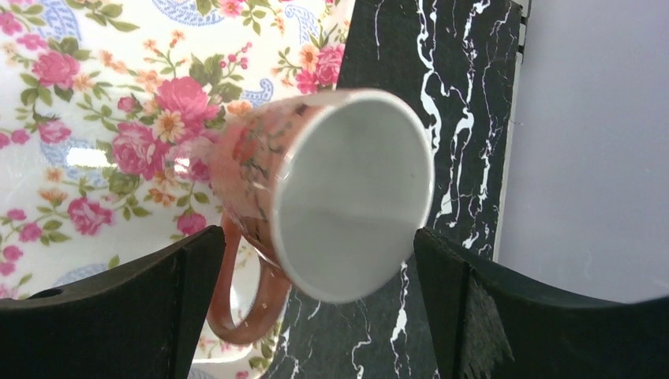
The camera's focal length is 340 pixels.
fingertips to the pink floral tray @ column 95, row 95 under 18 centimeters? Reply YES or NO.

YES.

